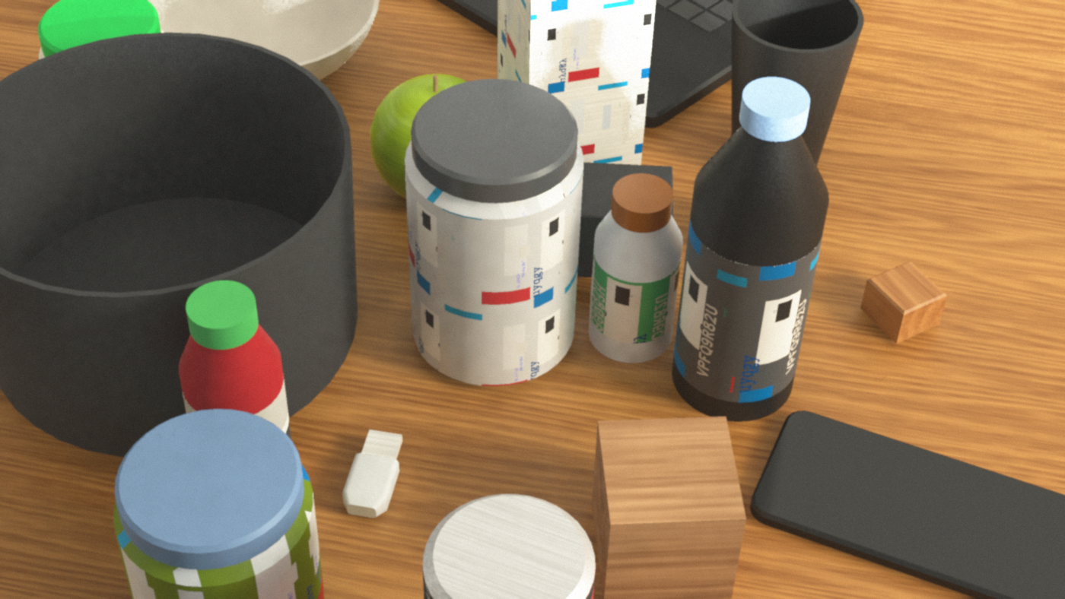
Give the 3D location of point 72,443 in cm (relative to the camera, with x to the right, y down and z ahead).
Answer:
(-22.8, 7.2, 81.8)

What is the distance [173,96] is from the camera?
2.945 ft

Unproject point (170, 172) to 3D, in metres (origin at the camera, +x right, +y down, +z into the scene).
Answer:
(-0.205, -0.072, 0.933)

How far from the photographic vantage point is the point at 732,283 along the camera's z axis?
77.4 cm

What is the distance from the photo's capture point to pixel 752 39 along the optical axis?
89.7cm

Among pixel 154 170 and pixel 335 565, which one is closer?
pixel 335 565

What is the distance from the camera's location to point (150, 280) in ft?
2.946

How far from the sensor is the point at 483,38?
107.0 centimetres

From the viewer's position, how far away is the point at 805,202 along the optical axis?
751mm

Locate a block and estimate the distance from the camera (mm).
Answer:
(903,302), 870 mm

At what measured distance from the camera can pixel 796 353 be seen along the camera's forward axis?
82.7 cm

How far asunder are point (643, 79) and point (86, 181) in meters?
0.313

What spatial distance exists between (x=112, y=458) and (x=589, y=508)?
23.7cm

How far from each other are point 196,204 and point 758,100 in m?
0.362

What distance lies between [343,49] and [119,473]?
378mm

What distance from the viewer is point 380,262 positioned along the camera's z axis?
918 millimetres

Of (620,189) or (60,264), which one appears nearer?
(620,189)

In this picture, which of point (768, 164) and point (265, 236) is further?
point (265, 236)
